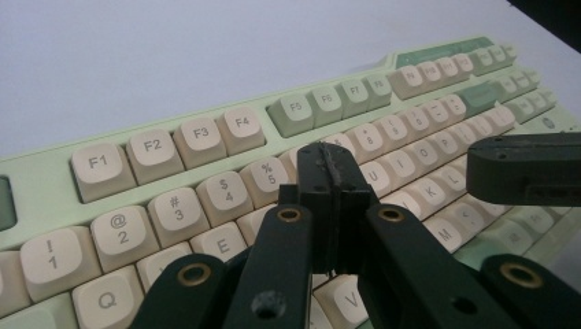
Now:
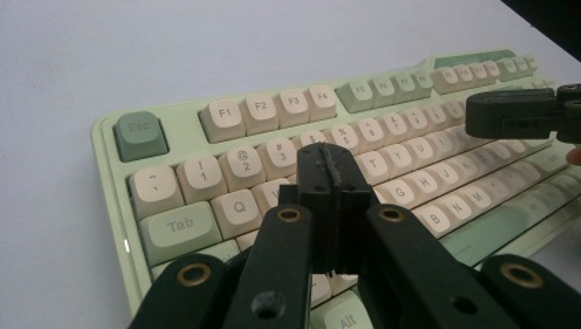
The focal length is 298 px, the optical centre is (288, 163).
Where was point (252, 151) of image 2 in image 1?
[134, 213]
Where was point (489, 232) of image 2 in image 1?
hidden
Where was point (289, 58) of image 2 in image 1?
[227, 65]
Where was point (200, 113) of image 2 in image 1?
[73, 160]
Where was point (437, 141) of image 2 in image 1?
[395, 164]
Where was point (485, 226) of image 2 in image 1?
hidden
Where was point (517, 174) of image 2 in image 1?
hidden
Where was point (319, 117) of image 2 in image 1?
[243, 147]
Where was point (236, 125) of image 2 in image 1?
[116, 176]
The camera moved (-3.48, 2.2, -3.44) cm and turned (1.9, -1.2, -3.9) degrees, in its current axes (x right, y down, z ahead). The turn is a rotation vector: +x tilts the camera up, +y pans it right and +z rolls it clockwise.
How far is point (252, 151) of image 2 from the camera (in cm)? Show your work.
Match in image 1: (134, 213)
Lens distortion: small
Without the rotation = (134, 213) rotated by (-1.9, 1.2, 3.9) degrees = (138, 212)
Disparity in x = 138 − 252 = -114 px
Pixels from centre = 138 − 288 = -150 px
Depth = (focal length × move right − pixels from centre × move ahead) / disparity = (298 × (-3.48) − (-150) × (-3.44)) / (-114) = (-1037.04 − 516) / (-114) = -1553.04 / (-114) = 13.6 cm
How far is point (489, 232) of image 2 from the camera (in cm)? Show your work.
Match in image 1: hidden, so can't triangulate
Depth ≈ 15.3 cm
